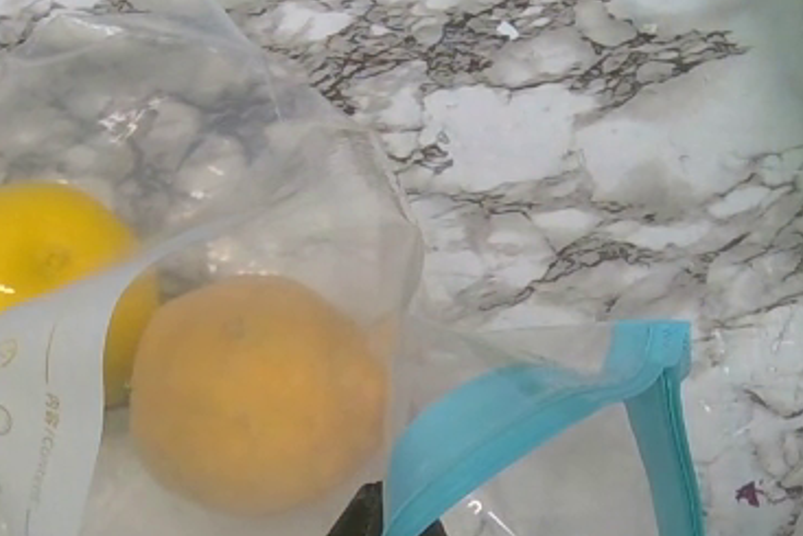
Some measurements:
Is the orange fruit located at (259, 392) narrow enough for a 17 centimetres grip? Format: JSON
=> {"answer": true}
Consider the orange fruit located at (259, 392). Is the lemon to its right or its left in the image? Format: JSON
=> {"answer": "left"}
For the lemon to end up at the zip-top bag located at (272, 145), does it shift right or left? Format: JSON
=> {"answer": "right"}
Tell me if the orange fruit located at (259, 392) is up or down from the zip-top bag located at (272, 145) in this photo. Format: JSON
=> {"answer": "down"}
